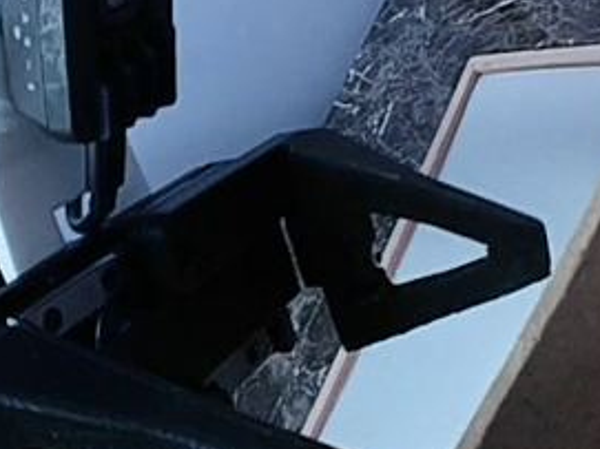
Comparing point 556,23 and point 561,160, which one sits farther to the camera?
point 556,23

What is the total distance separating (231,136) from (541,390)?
2.703ft

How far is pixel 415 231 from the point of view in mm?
614

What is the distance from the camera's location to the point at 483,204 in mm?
182

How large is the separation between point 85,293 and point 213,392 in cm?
4.7

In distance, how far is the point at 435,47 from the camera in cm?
73.6

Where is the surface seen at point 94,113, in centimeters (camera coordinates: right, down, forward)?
(-4.4, -2.4, 15.6)

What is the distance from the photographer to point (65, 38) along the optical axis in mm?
145

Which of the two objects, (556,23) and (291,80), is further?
(291,80)

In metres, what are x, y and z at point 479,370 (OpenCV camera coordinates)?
(0.119, 0.096, 0.486)

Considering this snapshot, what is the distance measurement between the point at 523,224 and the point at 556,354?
0.359ft

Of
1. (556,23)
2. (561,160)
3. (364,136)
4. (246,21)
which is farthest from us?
(246,21)

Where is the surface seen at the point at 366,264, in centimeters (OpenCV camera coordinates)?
(1.9, 1.1, 21.6)

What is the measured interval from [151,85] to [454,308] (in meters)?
0.10

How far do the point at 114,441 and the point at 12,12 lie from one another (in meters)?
0.09

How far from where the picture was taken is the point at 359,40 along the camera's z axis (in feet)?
3.06

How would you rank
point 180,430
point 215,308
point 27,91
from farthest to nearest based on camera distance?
1. point 215,308
2. point 27,91
3. point 180,430

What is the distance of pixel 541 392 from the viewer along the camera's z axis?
0.238ft

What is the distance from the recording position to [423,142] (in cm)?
67.7

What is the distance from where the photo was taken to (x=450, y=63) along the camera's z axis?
0.70 meters

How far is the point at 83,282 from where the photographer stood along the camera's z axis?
0.17 metres

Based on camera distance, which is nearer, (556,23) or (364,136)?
(556,23)

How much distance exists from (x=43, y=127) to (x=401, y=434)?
421 millimetres
